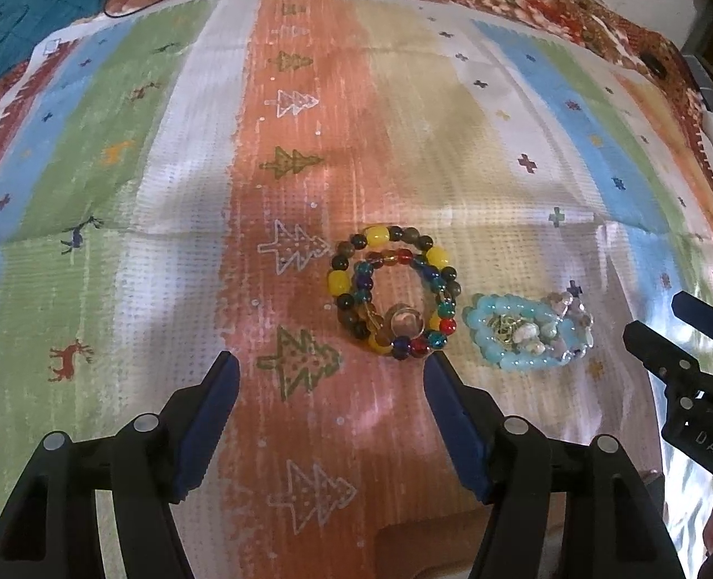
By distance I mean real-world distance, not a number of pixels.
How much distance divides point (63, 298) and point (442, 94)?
1.120ft

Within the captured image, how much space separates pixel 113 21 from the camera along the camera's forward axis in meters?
0.296

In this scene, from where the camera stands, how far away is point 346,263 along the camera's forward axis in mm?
194

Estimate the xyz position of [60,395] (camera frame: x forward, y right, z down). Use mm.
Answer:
(132, -165, 64)

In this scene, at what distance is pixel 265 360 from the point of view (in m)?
0.165

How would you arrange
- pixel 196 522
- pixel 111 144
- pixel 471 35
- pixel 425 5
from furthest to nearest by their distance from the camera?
1. pixel 425 5
2. pixel 471 35
3. pixel 111 144
4. pixel 196 522

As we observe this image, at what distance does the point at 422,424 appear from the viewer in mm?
166

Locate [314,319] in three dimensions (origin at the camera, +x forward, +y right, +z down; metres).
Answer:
(0.179, -0.022, 0.016)

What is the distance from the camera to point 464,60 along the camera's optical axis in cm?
30.7

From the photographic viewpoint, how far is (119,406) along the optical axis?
0.138 m

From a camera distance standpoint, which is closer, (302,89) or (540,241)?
(540,241)

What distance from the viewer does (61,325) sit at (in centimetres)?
14.6

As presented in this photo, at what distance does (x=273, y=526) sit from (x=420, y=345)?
0.119 metres

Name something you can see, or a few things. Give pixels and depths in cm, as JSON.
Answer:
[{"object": "striped cloth", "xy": [114, 251], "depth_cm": 16.7}]

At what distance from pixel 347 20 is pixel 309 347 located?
37.4cm

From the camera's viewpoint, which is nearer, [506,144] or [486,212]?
[486,212]

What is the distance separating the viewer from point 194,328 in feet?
0.535

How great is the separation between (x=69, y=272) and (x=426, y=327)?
221 mm
